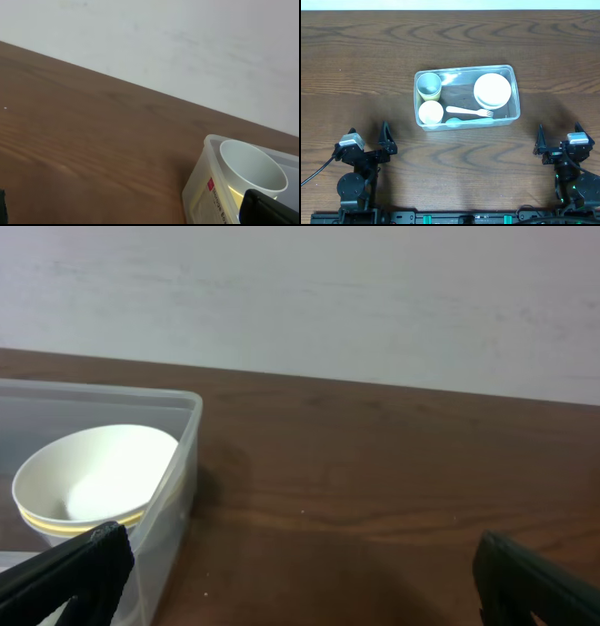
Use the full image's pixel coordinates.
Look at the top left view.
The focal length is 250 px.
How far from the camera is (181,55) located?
583mm

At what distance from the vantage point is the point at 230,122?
640 millimetres

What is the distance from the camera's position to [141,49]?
0.57 m

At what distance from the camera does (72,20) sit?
54.3 cm

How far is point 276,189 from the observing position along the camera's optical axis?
0.915ft

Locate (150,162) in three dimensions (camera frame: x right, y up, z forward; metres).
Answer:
(0.001, -0.081, 0.392)

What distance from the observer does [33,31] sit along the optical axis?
21.91 inches

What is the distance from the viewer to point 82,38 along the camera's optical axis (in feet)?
1.84

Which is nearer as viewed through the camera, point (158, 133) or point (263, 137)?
point (158, 133)

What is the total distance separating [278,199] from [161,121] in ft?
0.78

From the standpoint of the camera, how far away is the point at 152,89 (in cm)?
63.2

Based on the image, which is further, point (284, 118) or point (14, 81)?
point (284, 118)

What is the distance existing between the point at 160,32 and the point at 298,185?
0.39 m

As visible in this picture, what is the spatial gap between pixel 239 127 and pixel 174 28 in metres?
0.29

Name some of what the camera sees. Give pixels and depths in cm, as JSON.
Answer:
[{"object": "container", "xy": [196, 189], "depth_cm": 30.7}]

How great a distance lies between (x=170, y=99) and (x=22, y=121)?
14.49 inches

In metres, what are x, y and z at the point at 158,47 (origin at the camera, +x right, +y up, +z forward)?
(0.018, 0.147, 0.573)
